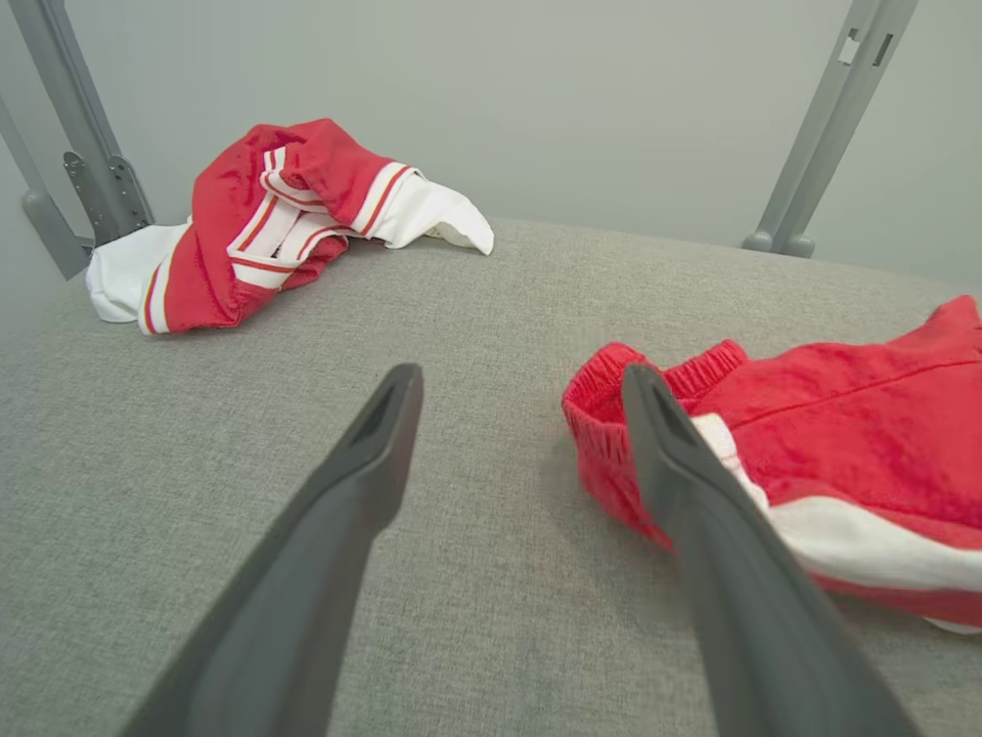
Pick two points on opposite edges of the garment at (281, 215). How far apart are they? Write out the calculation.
True size ≈ 21.3 cm
Opposite edges: (88, 269), (422, 176)
Size in the image = √((422 - 88)² + (269 - 176)²) = 347 px
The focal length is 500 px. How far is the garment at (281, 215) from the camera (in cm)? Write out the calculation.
Depth = focal length · true size / size in the image = 500 · 21.3 / 347 = 30.7 cm
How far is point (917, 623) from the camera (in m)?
0.189
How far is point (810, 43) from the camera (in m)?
0.527
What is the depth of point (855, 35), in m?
0.519
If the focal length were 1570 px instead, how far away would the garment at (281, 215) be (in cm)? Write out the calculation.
Depth = focal length · true size / size in the image = 1570 · 21.3 / 347 = 96.4 cm
